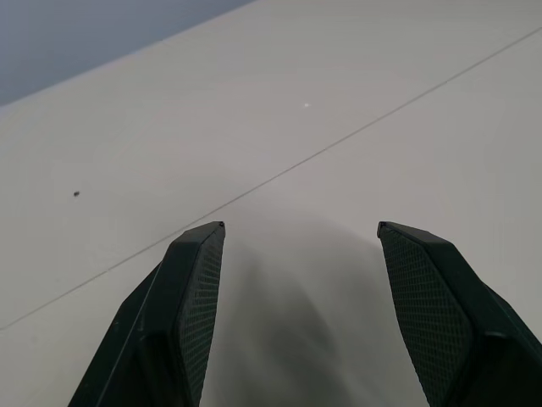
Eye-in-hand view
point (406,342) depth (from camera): 8.3 cm.
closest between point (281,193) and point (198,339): Point (198,339).
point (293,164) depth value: 19.2 cm.
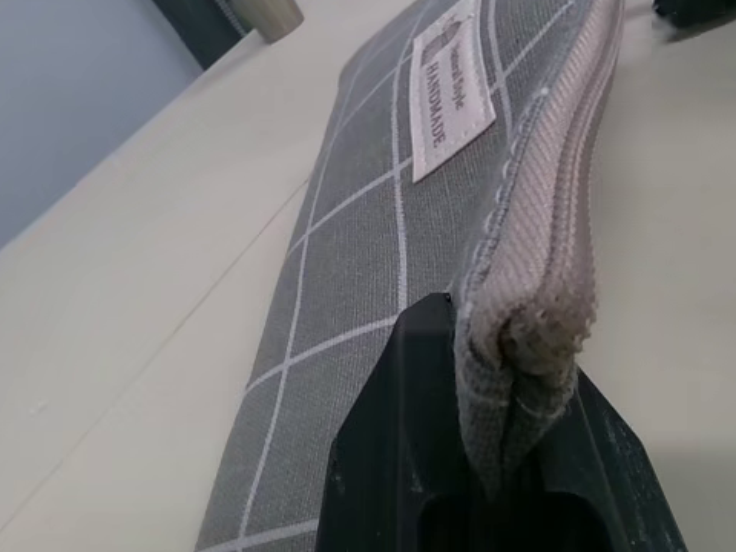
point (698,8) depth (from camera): 18.6 cm.
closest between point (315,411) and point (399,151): Point (315,411).
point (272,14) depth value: 55.9 cm.
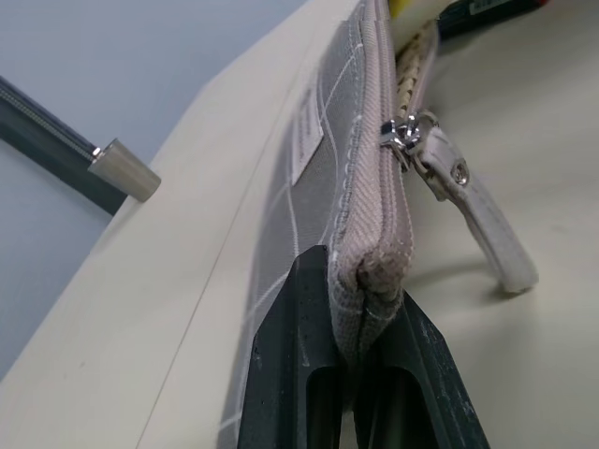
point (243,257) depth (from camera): 23.9 cm.
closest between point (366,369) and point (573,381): Point (366,369).
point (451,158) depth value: 8.2 cm.
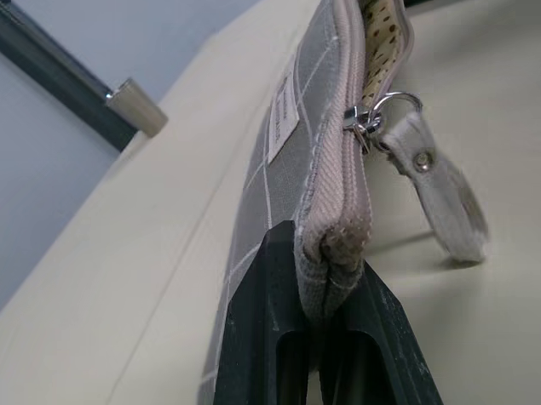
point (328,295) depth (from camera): 6.3 cm.
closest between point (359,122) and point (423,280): Point (359,122).
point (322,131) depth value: 8.1 cm.
